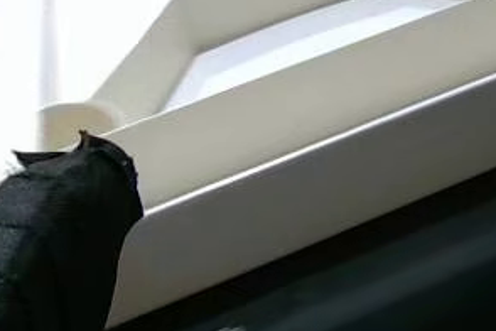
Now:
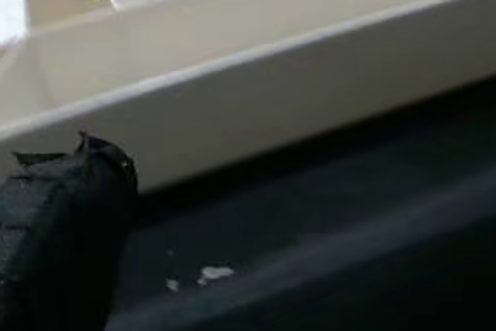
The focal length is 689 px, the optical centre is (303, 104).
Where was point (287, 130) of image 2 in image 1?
[307, 239]
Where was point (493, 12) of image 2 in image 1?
out of view
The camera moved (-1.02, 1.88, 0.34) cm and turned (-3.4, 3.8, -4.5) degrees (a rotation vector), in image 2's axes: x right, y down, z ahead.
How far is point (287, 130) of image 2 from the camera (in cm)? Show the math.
In image 1: (307, 239)
Lens distortion: small
With the camera's turn undone = (307, 239) rotated by (3.4, -3.8, 4.5) degrees = (253, 195)
Disparity in y = 195 - 130 = 65 px
Pixels from centre = 195 - 104 = 91 px
Depth = (focal length * move down - pixels from centre * move ahead) / disparity = (689 * 1.88 - 91 * 0.34) / 65 = (1295.32 - 30.94) / 65 = 1264.38 / 65 = 19.5 cm
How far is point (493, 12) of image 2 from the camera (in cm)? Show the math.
In image 1: out of view, so can't triangulate
Depth by eye ≈ 19.6 cm
